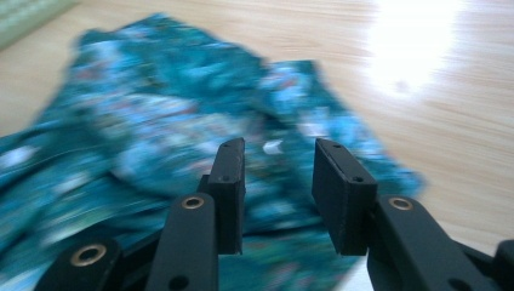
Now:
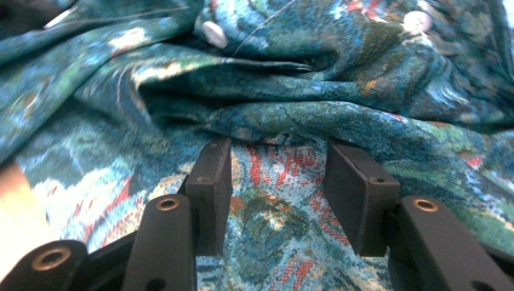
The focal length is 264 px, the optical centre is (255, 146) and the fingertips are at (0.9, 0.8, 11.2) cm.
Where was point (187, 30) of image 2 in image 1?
[109, 170]
